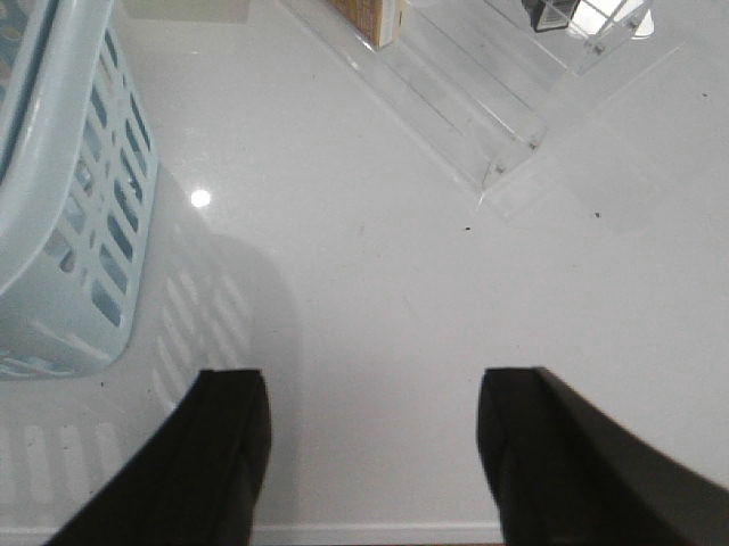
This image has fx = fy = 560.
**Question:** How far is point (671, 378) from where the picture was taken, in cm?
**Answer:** 33.2 cm

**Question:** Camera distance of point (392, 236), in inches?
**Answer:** 14.5 in

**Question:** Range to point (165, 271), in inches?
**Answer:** 14.0 in

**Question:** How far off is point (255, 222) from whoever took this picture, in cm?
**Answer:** 37.1 cm

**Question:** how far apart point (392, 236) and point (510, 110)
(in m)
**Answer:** 0.137 m

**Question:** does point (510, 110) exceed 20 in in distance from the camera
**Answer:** No

